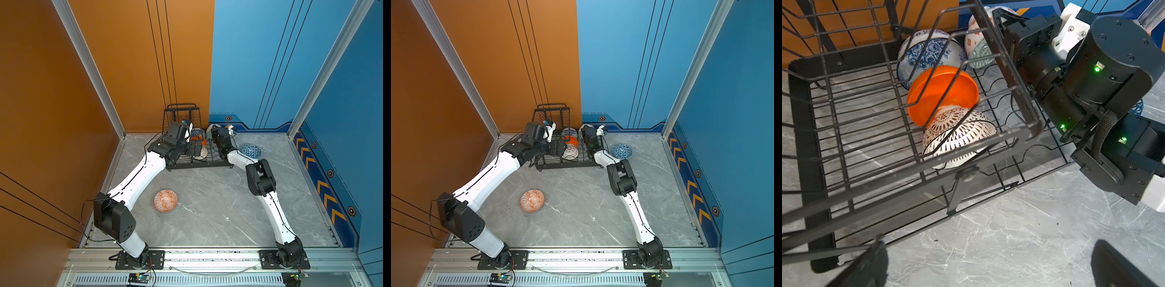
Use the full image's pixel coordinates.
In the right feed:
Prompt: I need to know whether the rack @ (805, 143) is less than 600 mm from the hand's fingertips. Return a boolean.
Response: true

